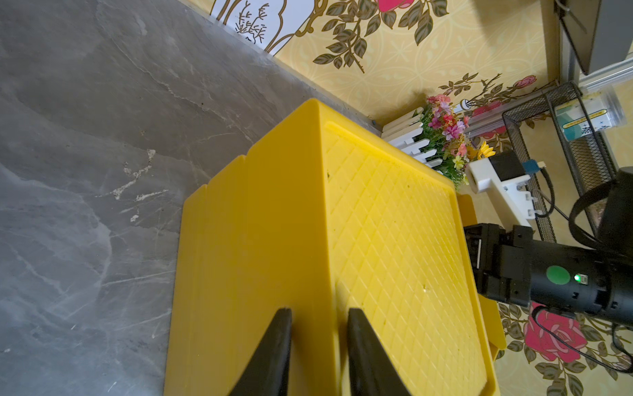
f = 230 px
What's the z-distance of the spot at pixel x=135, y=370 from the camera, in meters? 0.206 m
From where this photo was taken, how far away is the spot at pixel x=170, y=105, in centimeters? 27.1 cm
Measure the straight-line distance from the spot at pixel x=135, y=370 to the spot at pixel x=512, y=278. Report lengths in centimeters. 33.9 cm
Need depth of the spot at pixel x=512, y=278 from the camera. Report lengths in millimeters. 197 mm
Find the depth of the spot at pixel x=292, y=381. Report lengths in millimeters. 81 mm
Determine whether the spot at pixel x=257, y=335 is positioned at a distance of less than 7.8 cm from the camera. no
